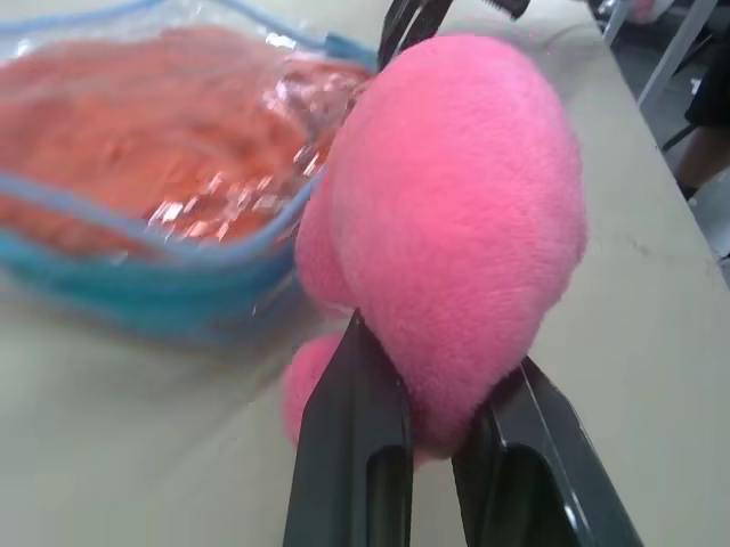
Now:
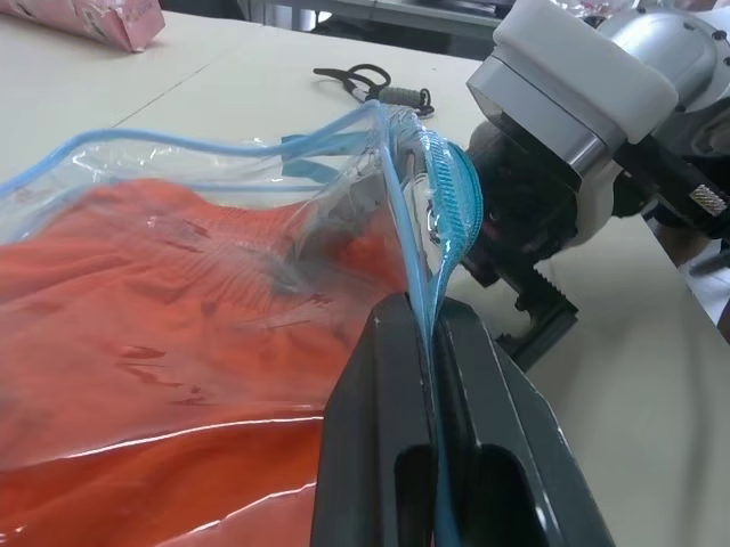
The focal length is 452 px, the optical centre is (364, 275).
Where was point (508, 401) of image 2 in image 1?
on the gripper
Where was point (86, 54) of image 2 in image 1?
out of view
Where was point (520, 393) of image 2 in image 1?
on the gripper
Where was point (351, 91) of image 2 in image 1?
out of view
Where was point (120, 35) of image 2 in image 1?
out of view
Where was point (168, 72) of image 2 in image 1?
out of view
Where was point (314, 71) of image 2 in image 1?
out of view
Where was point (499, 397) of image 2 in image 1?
on the gripper
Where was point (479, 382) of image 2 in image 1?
on the gripper
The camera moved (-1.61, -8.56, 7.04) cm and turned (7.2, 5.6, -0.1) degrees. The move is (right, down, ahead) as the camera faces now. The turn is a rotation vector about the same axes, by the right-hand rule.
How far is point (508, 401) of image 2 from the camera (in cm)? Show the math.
In image 1: it moves with the camera, so can't triangulate
Depth by eye ≈ 6.3 cm
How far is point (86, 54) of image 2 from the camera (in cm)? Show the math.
In image 1: out of view, so can't triangulate
Depth by eye ≈ 45.3 cm
